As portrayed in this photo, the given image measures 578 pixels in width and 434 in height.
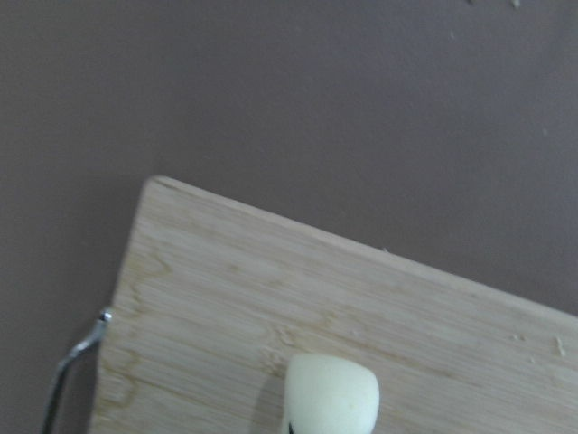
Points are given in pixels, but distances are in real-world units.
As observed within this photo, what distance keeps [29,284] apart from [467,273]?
0.670 feet

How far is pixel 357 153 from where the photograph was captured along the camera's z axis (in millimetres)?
188

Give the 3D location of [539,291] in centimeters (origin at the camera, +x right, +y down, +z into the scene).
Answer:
(11.3, 3.5, 18.9)

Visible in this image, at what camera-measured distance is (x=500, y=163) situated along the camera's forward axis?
18.6 cm

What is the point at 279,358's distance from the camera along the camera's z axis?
0.577ft

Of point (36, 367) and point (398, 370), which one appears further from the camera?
point (36, 367)

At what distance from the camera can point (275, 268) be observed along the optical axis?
0.568 feet

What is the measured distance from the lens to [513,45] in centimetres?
18.2

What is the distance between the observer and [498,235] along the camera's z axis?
18.9 cm

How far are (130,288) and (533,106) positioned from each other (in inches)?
7.55

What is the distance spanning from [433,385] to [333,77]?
13.9 centimetres

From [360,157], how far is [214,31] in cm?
8.6

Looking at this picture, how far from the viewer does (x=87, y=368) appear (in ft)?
0.641

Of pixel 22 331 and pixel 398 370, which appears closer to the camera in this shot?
pixel 398 370

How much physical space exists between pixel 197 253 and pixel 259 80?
0.081 metres

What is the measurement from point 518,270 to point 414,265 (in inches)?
2.07

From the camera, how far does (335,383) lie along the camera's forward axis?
0.136 meters

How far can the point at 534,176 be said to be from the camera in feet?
0.612

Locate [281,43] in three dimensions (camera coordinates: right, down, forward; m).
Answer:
(-0.004, -0.076, 0.184)

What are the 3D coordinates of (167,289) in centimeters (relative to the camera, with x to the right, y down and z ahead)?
(-5.1, 3.1, 17.5)
